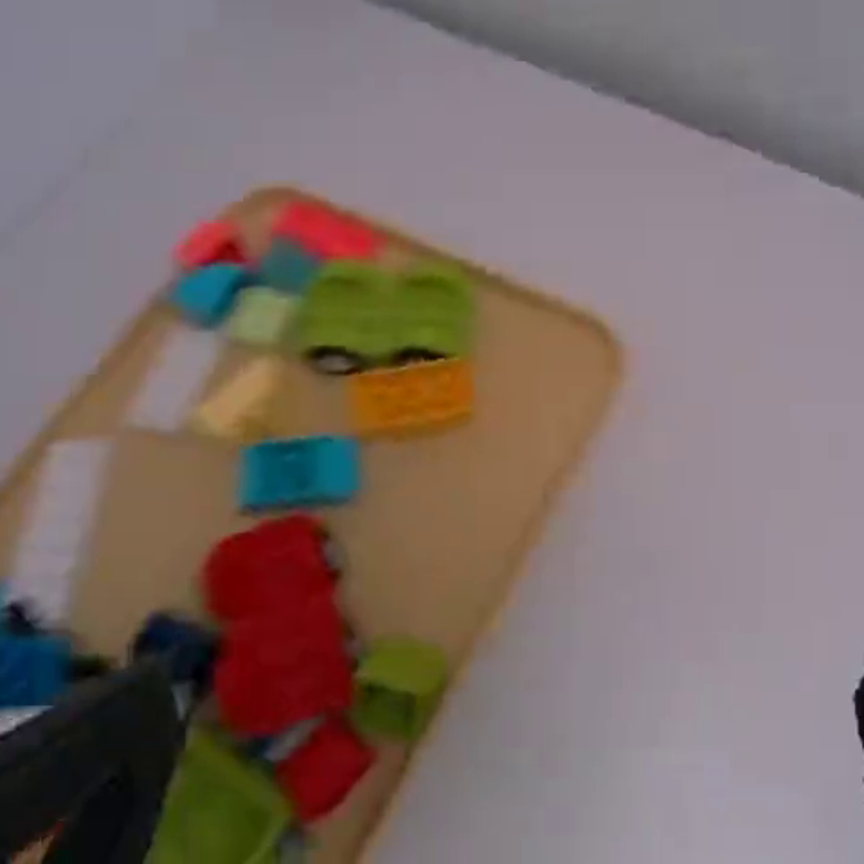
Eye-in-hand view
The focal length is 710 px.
lateral delta fingertips to the blue block seen at 20,670 Left: 22.9 centimeters
How far would my fingertips travel in a straight line to get to the pale yellow block seen at 236,413? 30.3 centimeters
How far does the hand have to reach forward to get level with the blue block seen at 20,670? 17.0 centimeters
